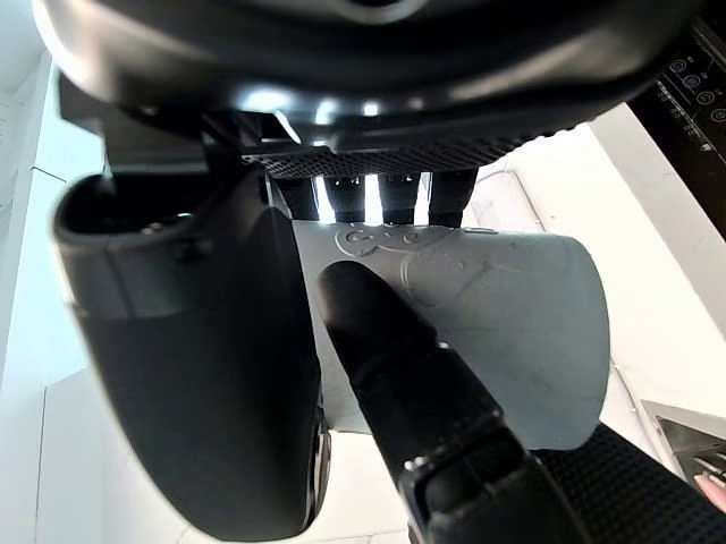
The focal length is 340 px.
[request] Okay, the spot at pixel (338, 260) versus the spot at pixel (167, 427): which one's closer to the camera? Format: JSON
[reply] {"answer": "spot at pixel (167, 427)"}
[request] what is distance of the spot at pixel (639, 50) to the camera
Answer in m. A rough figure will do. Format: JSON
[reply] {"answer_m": 0.04}
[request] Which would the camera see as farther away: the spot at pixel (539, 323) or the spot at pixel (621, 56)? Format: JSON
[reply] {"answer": "spot at pixel (539, 323)"}
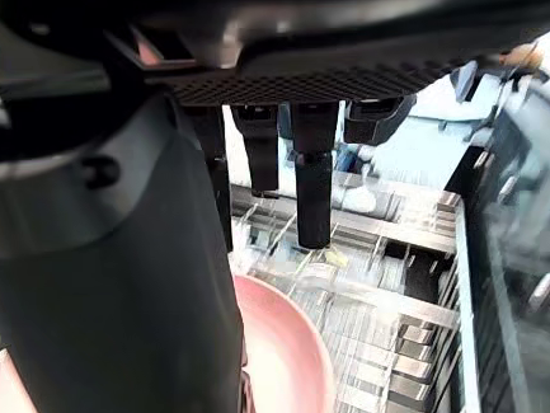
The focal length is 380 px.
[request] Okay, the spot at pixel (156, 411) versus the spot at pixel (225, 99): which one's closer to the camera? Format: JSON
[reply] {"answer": "spot at pixel (156, 411)"}
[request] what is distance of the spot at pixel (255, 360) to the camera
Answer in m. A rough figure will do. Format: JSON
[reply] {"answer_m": 0.28}
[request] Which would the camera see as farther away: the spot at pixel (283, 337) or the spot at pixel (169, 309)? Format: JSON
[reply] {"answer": "spot at pixel (283, 337)"}
